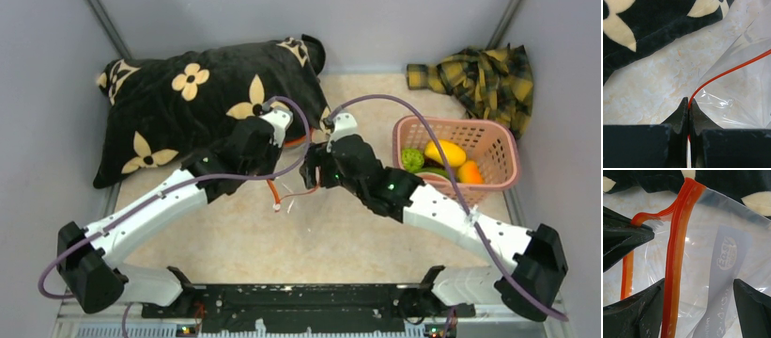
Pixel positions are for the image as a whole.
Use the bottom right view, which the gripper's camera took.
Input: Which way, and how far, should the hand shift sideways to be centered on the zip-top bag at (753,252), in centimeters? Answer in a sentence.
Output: Lining my fingers up with the zip-top bag at (753,252) takes a sideways move of 11 centimetres right.
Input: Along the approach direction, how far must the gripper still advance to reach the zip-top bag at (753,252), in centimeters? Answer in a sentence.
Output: The forward offset of the zip-top bag at (753,252) from the gripper's fingertips along the tool axis is 14 centimetres.
